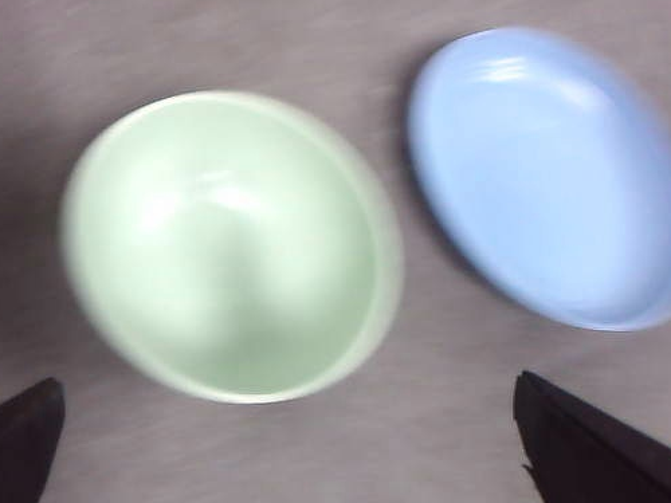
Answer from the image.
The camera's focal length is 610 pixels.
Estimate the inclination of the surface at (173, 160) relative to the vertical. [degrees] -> 27°
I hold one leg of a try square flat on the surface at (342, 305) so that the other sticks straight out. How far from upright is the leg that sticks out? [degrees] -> 56°
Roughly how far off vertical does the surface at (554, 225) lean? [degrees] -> 89°
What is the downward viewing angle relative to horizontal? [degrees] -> 59°
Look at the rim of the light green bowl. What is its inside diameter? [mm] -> 131 millimeters
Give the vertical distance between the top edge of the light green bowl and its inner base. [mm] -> 51 millimeters
